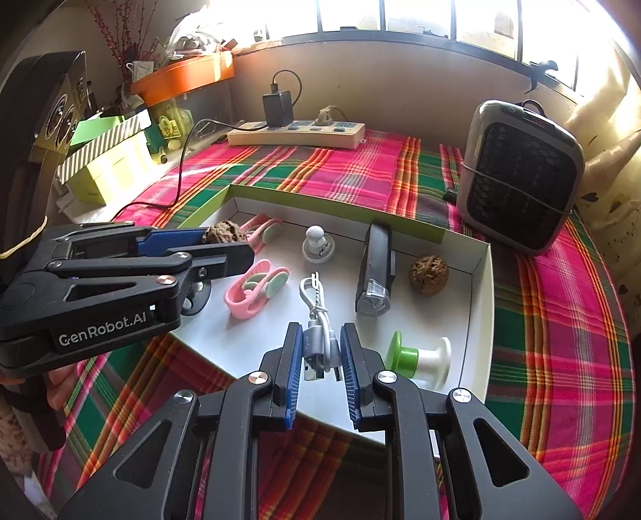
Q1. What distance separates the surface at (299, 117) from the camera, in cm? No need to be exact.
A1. I'd say 50 cm.

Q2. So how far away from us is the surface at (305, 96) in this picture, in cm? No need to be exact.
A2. It's about 46 cm away.

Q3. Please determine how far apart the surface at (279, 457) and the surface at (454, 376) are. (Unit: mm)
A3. Roughly 112 mm in a straight line.

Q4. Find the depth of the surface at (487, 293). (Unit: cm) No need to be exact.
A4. Close to 13 cm.

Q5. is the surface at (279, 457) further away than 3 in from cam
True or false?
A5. True

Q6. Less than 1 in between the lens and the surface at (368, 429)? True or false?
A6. False

